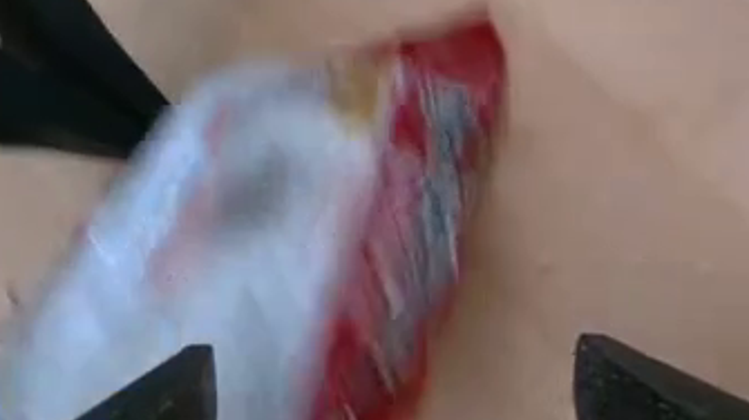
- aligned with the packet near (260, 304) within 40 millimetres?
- yes
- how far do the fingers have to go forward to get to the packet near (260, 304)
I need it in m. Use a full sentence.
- The gripper's remaining advance to be level with the packet near (260, 304) is 0.042 metres.
